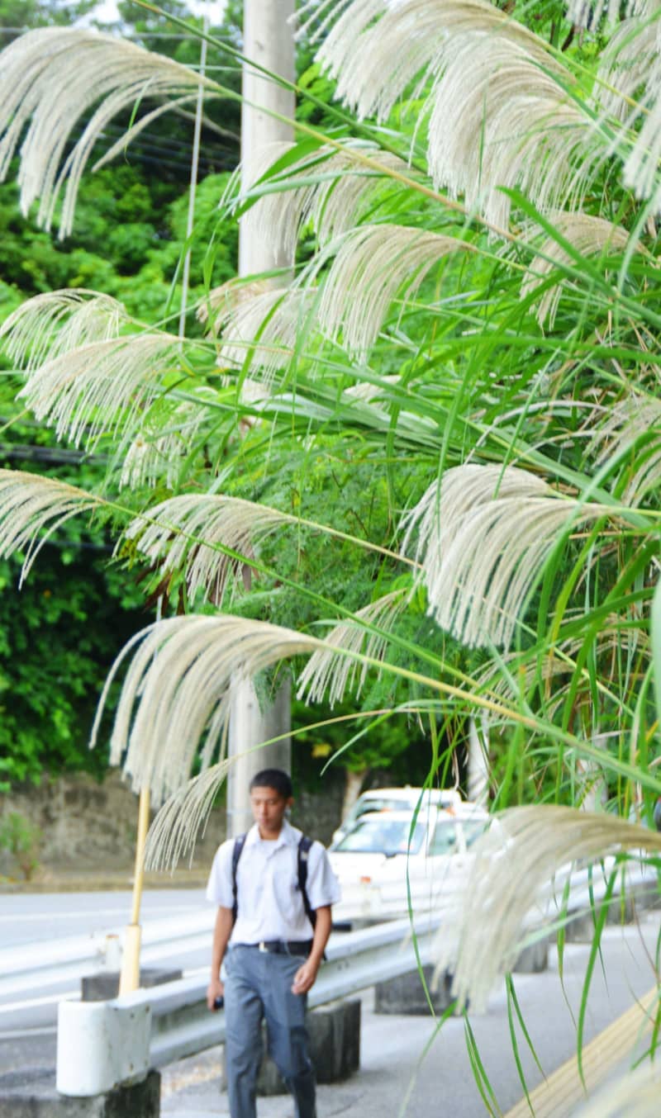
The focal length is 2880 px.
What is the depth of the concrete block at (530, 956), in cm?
2371.9
